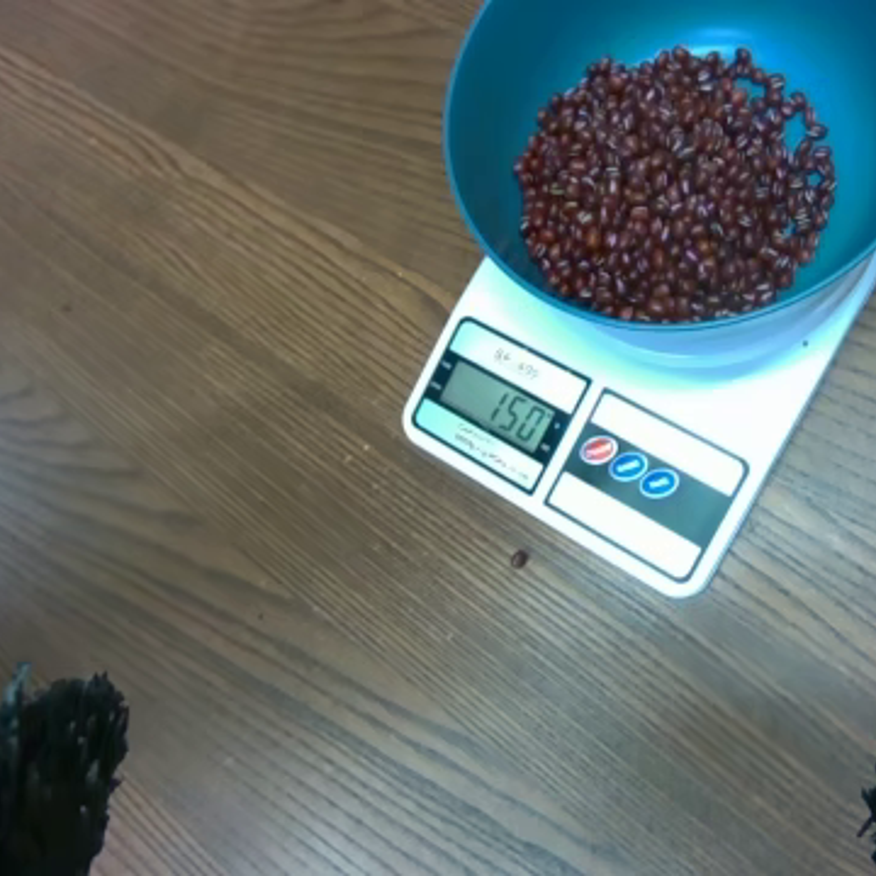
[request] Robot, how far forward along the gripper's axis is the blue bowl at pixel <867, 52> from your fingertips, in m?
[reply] 0.245 meters
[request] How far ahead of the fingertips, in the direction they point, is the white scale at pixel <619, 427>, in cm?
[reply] 22.9 centimeters
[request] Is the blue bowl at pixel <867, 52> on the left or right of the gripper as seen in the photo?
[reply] right
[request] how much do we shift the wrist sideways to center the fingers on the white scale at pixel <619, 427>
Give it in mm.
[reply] right 43 millimeters
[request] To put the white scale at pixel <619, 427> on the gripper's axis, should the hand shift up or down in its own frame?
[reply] down
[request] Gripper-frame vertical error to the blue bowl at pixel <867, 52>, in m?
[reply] up 0.080 meters
